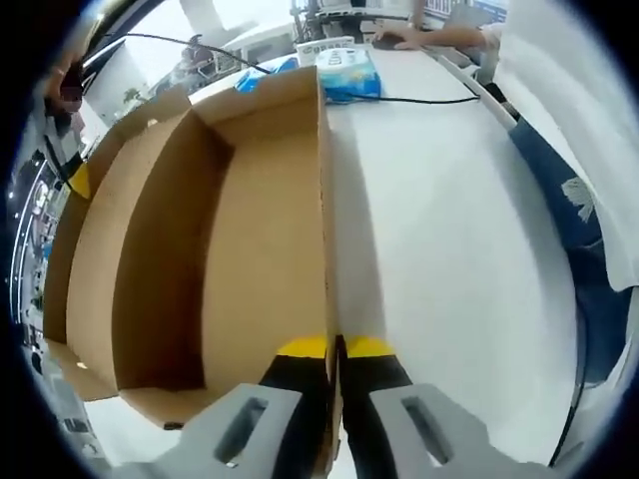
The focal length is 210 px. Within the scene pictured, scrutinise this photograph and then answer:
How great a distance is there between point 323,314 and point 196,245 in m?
0.15

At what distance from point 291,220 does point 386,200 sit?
0.09 m

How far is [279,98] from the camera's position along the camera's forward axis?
186 mm

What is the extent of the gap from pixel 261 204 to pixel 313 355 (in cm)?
15.3

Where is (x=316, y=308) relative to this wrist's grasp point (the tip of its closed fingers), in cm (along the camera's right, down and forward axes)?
(-0.9, -0.2, 2.7)

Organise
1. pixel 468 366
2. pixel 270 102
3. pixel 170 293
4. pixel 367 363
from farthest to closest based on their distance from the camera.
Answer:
pixel 270 102 → pixel 170 293 → pixel 468 366 → pixel 367 363

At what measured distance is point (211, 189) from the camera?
0.21 metres

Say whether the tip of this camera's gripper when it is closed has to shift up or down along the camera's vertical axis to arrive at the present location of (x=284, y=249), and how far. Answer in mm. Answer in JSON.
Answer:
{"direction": "up", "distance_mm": 45}

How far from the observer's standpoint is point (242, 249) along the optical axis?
179mm

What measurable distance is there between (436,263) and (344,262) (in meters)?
0.08

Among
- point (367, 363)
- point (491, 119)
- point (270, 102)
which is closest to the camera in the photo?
point (367, 363)

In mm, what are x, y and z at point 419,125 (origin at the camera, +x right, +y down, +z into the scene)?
(112, -150, 221)

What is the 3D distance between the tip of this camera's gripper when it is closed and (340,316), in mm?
32

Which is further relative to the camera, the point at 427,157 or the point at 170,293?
the point at 427,157

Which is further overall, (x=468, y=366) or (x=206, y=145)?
(x=206, y=145)

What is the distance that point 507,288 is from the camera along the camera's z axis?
5.35 inches

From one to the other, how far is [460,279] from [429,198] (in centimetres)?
8.1

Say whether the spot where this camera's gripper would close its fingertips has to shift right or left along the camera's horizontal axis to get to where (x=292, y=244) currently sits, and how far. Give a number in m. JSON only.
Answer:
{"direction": "left", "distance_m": 0.030}

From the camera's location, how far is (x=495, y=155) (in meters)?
0.19

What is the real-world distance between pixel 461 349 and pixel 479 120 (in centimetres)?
30.6

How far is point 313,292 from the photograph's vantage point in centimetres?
15.6

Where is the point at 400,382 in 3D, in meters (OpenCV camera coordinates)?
(0.026, 0.051, 0.062)

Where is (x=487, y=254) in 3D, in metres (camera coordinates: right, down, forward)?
(0.140, 0.011, 0.151)

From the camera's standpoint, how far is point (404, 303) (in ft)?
0.49

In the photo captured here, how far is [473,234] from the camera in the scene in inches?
6.32

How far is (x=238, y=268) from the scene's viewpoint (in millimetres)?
173

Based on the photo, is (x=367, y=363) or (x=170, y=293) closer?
(x=367, y=363)
